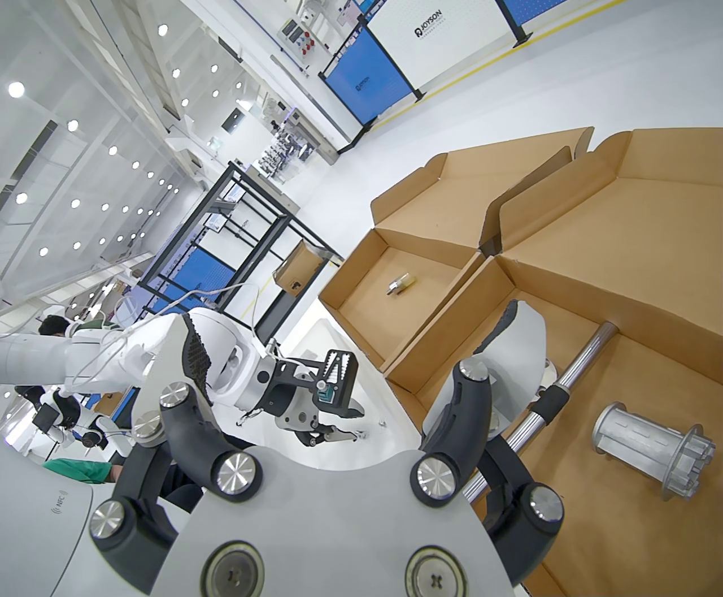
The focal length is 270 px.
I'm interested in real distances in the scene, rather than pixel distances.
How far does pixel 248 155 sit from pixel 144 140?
163.6 cm

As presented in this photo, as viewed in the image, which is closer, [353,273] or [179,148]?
[353,273]

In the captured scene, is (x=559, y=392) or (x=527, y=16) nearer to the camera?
(x=559, y=392)

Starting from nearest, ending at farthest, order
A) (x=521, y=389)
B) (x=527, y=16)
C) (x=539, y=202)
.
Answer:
(x=521, y=389) < (x=539, y=202) < (x=527, y=16)

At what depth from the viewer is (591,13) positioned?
64.64 inches

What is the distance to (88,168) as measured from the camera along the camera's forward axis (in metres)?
3.653

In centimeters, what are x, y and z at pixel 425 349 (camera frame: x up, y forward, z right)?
(-9.3, 35.4, 10.0)

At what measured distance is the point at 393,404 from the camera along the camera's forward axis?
39.1 cm

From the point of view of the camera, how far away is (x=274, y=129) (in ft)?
15.623

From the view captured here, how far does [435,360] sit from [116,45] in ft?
15.076

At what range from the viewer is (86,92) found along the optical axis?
3017mm

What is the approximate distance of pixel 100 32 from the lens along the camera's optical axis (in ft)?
8.257

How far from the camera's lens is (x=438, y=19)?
2.487 metres

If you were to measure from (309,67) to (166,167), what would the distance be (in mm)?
3096

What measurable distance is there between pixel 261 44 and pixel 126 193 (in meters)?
3.432

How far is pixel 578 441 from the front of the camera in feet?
0.729

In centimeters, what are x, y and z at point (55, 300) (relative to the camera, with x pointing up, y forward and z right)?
(-37.7, 399.3, -452.1)

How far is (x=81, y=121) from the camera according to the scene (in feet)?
10.448

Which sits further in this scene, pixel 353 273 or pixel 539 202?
pixel 353 273

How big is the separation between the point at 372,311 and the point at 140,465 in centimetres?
50.4

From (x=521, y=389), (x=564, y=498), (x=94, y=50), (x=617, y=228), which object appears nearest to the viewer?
(x=521, y=389)

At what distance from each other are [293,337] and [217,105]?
5.387m

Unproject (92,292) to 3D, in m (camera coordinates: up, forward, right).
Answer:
(-0.267, 4.404, -4.246)
